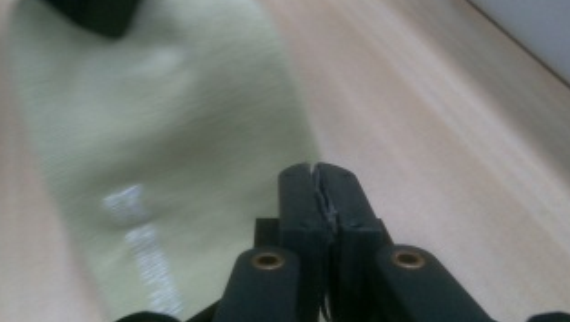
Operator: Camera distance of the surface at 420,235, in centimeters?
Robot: approx. 13.3 cm
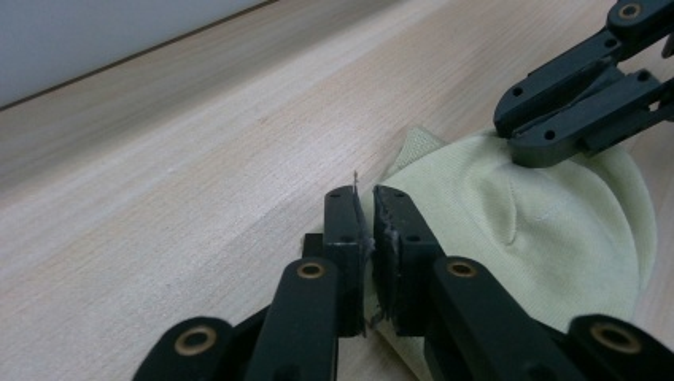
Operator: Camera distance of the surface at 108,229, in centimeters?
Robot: approx. 10.8 cm
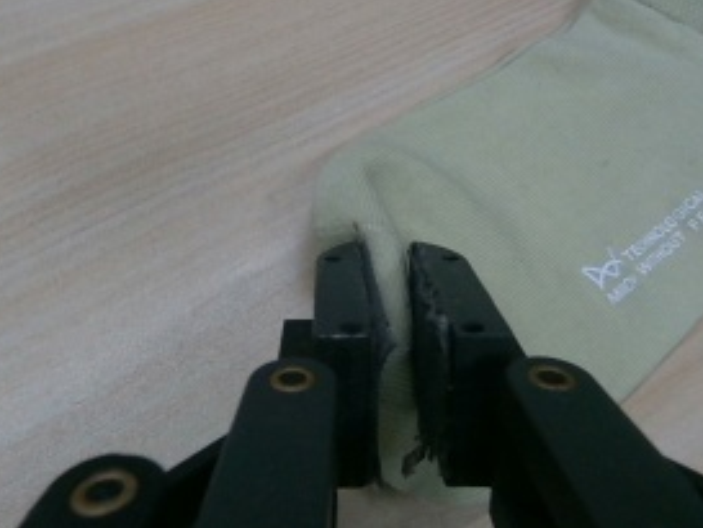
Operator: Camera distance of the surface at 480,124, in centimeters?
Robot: approx. 13.7 cm
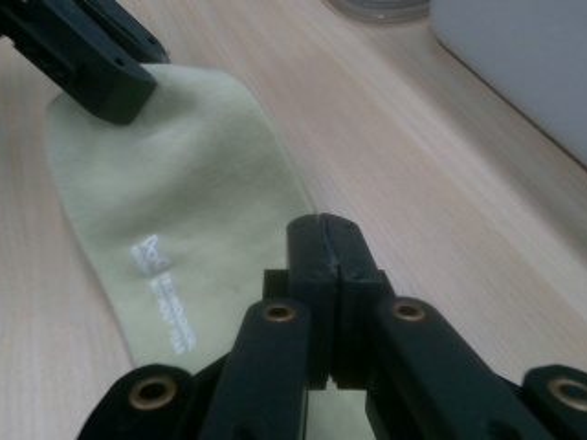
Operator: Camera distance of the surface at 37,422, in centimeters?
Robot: approx. 12.4 cm
